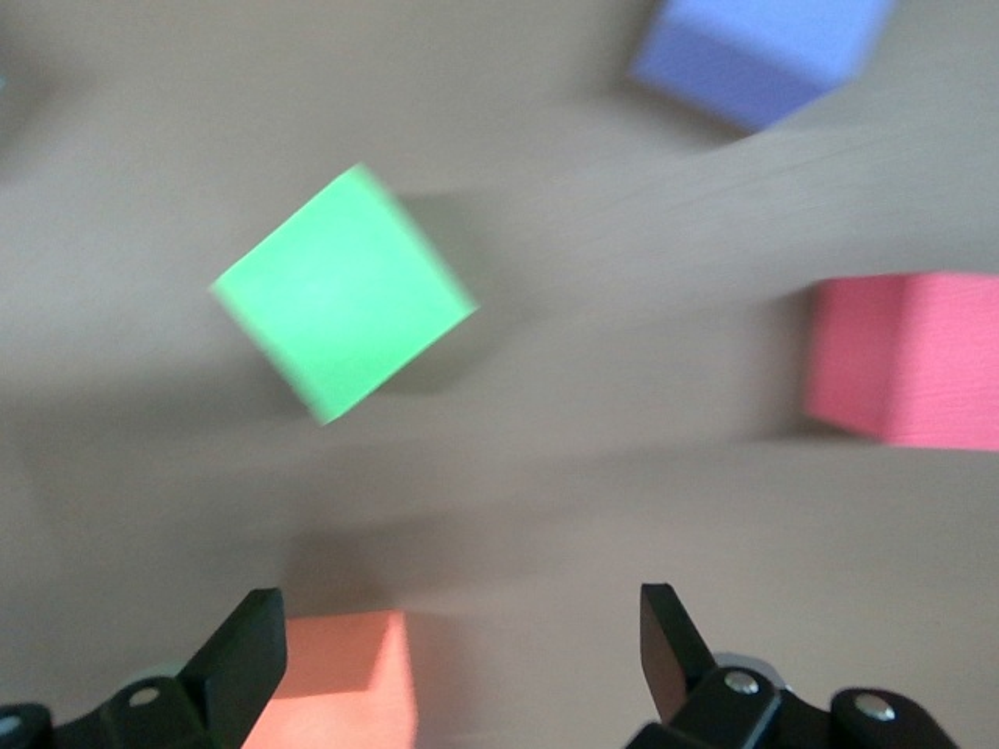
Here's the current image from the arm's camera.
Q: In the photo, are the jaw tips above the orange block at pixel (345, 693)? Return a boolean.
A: True.
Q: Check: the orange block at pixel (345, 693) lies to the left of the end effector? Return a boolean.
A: true
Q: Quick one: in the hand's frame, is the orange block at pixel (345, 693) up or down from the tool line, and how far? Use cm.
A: Shift 6 cm down.
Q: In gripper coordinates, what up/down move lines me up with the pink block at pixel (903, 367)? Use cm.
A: It's 6 cm up in the gripper's frame.
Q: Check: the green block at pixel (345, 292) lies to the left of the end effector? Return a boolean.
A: true
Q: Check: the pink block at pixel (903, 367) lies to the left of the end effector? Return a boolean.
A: false
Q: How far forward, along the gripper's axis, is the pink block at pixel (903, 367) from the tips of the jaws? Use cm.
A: 5 cm or so.
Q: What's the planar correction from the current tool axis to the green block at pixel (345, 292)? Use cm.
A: Move 4 cm left and 8 cm up.
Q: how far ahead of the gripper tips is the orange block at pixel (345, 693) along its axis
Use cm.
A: 5 cm more.
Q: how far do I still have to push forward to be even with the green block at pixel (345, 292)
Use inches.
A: 2 in ahead.
